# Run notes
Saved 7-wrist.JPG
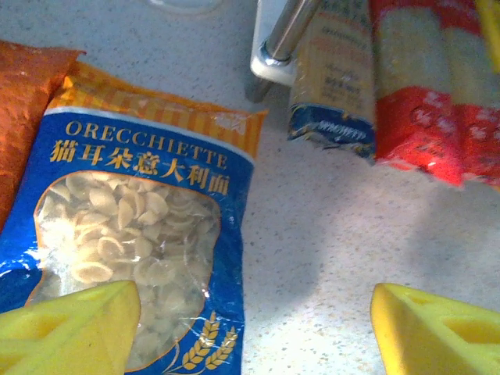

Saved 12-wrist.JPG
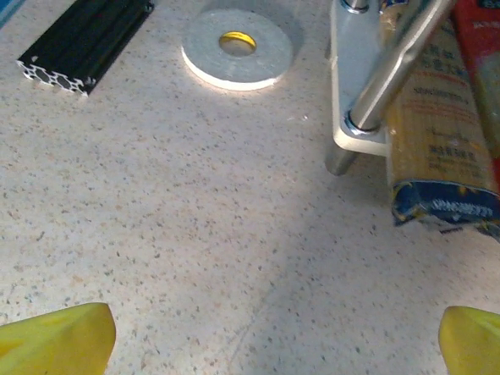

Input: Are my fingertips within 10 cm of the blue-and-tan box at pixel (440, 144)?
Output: nope
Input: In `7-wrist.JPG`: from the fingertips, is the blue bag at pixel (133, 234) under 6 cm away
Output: nope
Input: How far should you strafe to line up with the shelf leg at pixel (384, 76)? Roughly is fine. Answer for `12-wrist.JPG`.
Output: right by 7 cm
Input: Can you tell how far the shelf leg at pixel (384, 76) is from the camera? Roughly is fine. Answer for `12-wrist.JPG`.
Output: around 22 cm
